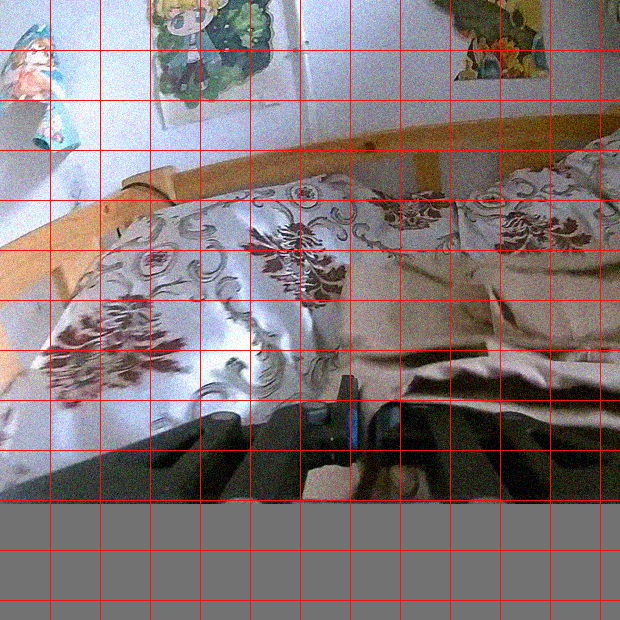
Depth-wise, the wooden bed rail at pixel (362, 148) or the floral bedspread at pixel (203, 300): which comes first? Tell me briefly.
That would be the floral bedspread.
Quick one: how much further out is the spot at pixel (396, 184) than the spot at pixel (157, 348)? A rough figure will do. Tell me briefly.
Around 43 cm, I think.
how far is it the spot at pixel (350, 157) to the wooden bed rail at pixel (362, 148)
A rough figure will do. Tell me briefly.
approx 3 cm
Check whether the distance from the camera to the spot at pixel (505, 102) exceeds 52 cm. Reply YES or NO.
YES
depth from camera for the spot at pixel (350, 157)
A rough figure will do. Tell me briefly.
About 77 cm from the camera.
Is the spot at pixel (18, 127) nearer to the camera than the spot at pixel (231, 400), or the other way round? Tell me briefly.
The spot at pixel (231, 400) is closer.
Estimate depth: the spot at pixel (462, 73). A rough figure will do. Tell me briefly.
About 78 cm from the camera.
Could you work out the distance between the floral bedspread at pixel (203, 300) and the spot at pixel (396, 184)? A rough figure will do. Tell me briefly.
It's about 47 cm.
